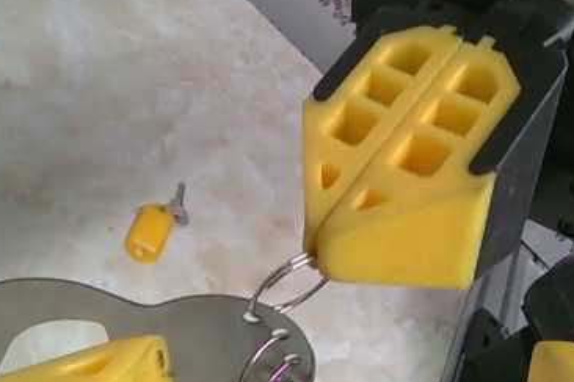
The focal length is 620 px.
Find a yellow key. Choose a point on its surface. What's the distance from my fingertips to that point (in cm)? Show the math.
Where the fingertips would meet: pixel (350, 369), depth ≈ 9.4 cm
Yellow key: pixel (149, 230), depth ≈ 38.3 cm
Forward = object depth - fingertip depth = 38.3 - 9.4 = 28.9 cm
Right of the fingertips ≈ -12.3 cm
Down from the fingertips ≈ 2.0 cm
Straight-line distance = √(forward² + right² + down²) = √(28.9² + (-12.3)² + 2.0²) = 31.5 cm
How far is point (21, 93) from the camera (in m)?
0.397
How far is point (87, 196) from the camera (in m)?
0.374
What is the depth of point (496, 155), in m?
0.130
